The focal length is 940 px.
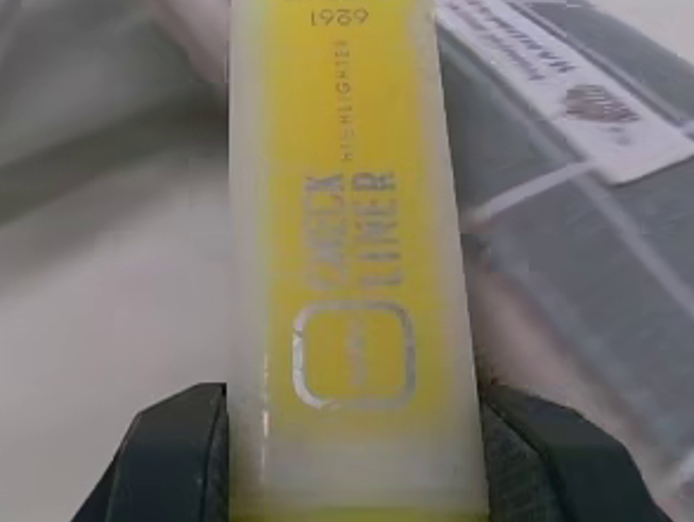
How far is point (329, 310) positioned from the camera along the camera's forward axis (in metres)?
0.095

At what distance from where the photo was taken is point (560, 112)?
0.138 m

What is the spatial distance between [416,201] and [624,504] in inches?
1.70

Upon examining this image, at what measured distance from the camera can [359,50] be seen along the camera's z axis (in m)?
0.116

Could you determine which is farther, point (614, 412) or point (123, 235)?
point (123, 235)

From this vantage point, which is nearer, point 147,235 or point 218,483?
point 218,483

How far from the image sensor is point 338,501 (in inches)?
3.30

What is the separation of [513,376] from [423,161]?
0.089ft

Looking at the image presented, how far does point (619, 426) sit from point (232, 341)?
1.73 inches

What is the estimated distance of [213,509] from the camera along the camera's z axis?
2.84 inches

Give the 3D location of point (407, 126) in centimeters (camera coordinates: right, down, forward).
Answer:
(0.7, -1.5, 11.0)

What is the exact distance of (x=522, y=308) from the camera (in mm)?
115

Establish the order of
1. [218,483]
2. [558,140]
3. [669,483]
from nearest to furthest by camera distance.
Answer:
[218,483] → [669,483] → [558,140]

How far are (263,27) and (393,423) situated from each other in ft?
0.179

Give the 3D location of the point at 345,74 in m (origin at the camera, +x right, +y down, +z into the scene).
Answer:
(0.000, -0.022, 0.113)

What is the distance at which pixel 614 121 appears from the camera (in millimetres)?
140

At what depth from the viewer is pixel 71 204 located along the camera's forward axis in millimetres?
162

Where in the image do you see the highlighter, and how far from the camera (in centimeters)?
[355,322], 9.4 centimeters
